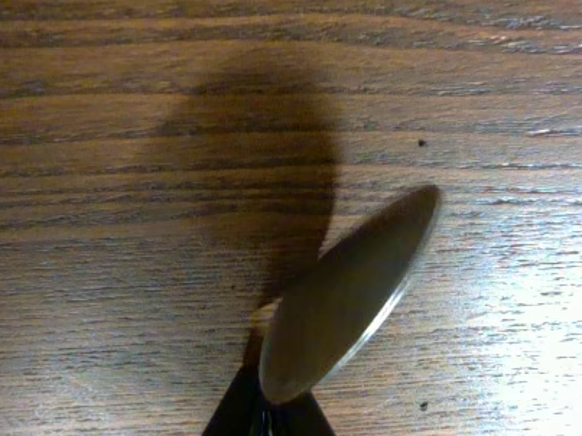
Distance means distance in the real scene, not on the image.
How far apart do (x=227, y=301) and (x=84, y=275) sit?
26 millimetres

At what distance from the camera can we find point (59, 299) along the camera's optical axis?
8.5cm

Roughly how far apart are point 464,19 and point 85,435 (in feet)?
0.35

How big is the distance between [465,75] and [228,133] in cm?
3.9

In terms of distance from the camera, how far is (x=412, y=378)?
0.325 ft

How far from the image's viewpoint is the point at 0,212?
0.254 feet

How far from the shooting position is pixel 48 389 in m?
0.09

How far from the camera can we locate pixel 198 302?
87mm

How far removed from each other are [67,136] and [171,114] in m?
0.02

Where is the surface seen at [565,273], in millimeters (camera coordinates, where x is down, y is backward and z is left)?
(11, -92, -53)

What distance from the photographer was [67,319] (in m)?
0.09

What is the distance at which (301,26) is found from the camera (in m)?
0.07

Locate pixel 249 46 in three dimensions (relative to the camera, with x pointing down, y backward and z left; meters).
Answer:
(-0.026, -0.071, 0.006)

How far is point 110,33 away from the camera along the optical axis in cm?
6.9

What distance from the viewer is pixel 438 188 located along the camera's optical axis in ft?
0.27

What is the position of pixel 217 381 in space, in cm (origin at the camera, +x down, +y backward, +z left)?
(3.3, -9.5, 1.5)

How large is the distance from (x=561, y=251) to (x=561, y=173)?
1.6 cm

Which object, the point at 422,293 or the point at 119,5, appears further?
the point at 422,293

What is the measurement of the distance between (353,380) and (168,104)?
6.6 centimetres
